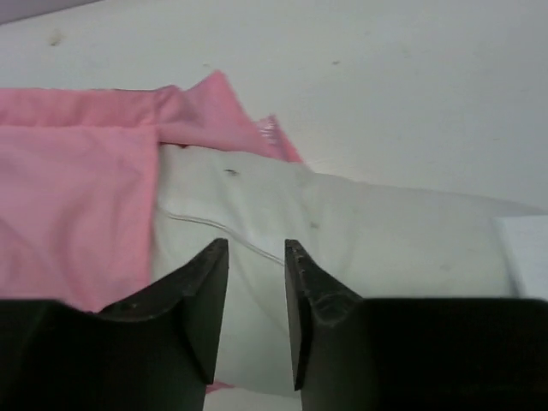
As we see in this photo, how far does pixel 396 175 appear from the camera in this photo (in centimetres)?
48.7

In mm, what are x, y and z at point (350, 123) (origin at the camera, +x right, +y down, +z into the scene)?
(125, -128, 505)

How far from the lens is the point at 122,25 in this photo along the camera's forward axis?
0.559 metres

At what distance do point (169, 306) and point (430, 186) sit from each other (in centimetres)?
48.5

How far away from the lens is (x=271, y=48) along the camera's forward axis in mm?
535

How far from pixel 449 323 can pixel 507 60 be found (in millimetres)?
640

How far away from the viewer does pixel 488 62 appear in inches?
20.16

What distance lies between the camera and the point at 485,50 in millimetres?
516

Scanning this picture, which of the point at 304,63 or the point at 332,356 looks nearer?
the point at 332,356

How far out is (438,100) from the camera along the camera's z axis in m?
0.504

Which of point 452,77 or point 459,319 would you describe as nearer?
point 459,319

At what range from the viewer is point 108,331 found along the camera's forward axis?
0.144 ft

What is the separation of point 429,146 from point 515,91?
16.1cm

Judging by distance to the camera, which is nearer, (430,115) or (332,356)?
(332,356)

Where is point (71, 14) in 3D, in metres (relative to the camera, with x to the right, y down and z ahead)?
(-0.335, -0.332, 0.567)

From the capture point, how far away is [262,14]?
54.6cm
